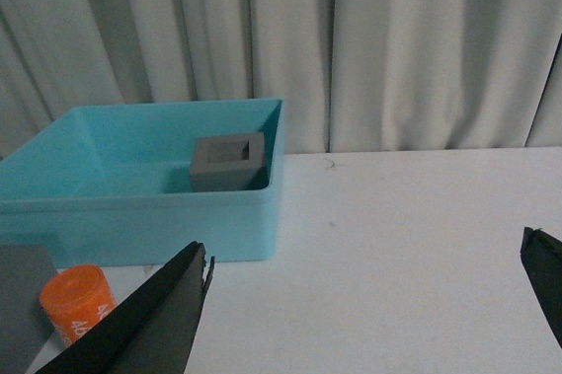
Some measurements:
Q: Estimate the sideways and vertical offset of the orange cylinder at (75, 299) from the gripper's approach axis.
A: Aligning the claw with the orange cylinder at (75, 299) in the gripper's own frame takes 19.5 centimetres left and 17.7 centimetres down.
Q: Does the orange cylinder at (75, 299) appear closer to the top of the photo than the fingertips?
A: No.
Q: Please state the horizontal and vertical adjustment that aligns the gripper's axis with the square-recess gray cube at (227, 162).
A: The gripper should go 11.4 centimetres left and 16.9 centimetres down.
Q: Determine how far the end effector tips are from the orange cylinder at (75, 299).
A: Around 29.3 centimetres, I'd say.
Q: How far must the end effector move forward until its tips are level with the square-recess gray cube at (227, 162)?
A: 32.3 centimetres.
